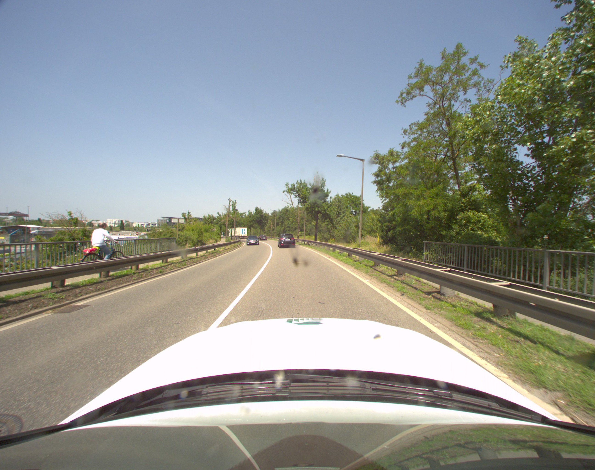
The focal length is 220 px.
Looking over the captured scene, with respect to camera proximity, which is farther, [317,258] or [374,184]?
[317,258]

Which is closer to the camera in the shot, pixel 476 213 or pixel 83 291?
pixel 83 291

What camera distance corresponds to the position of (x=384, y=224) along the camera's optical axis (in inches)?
625

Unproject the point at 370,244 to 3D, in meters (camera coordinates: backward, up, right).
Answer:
(-18.73, -0.94, 5.78)

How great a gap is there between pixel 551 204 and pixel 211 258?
15046mm

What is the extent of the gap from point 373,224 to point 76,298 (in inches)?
1094

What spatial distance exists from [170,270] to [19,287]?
4.82 metres

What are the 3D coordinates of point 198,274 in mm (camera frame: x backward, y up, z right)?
(-8618, -1559, -3998)

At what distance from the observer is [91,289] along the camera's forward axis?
19.2ft

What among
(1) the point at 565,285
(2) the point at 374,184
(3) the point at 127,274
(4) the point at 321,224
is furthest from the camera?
(4) the point at 321,224

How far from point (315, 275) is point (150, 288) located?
514 centimetres

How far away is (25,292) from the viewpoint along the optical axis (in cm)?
548

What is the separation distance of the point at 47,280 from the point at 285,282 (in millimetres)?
5585

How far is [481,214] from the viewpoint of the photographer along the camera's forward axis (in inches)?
375

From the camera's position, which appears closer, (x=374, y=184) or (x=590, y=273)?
(x=590, y=273)

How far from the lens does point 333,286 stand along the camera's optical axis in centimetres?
634

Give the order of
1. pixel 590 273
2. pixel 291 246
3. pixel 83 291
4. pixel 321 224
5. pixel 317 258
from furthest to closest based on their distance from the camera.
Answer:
pixel 321 224 → pixel 291 246 → pixel 317 258 → pixel 83 291 → pixel 590 273

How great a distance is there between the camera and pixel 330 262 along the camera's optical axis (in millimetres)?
11452

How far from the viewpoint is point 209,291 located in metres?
6.18

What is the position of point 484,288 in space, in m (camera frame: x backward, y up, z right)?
(-3.37, -0.81, 2.76)

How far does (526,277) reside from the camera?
580cm

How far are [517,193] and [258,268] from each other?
9206 millimetres

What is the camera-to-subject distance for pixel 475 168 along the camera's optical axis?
7434 mm
